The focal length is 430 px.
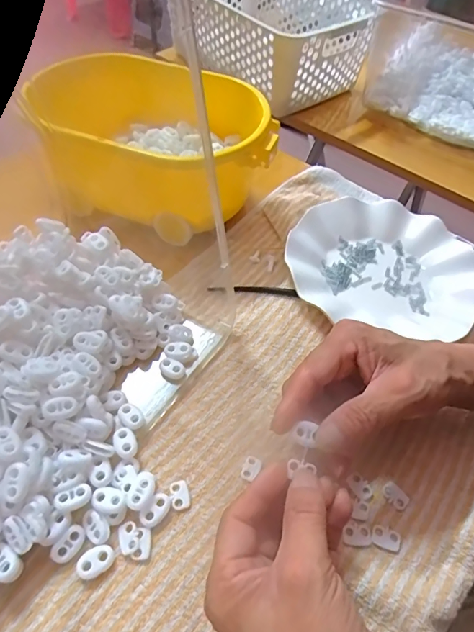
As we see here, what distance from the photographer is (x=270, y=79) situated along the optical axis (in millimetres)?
571

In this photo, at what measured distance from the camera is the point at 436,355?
0.909 ft

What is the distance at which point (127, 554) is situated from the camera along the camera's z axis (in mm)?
268

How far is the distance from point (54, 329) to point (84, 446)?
0.088m

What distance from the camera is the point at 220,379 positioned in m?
0.349

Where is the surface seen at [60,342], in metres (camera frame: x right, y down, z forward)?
(-0.130, 0.020, 0.316)

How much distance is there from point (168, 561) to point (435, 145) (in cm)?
58.9

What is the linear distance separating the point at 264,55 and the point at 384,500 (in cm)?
53.7

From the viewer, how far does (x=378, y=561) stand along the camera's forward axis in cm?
27.7

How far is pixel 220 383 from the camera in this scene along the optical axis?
13.67 inches

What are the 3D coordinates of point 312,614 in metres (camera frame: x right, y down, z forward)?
(0.033, 0.131, 0.188)

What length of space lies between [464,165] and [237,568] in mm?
553

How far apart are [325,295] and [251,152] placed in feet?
0.477

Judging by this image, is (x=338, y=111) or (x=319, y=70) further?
(x=338, y=111)

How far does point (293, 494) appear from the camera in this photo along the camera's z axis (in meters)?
0.240

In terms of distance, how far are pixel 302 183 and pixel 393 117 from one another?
8.32 inches

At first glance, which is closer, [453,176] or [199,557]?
[199,557]

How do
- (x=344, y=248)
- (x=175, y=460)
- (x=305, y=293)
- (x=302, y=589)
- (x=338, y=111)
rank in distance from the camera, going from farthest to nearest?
(x=338, y=111) → (x=344, y=248) → (x=305, y=293) → (x=175, y=460) → (x=302, y=589)

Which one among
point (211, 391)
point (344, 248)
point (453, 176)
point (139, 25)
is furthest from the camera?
point (139, 25)

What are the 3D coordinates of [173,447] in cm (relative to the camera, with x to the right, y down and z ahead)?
(-4.6, 9.6, 31.4)

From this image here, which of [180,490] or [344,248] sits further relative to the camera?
[344,248]

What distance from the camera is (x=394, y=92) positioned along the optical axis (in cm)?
62.1

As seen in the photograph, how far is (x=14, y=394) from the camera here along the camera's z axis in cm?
28.0
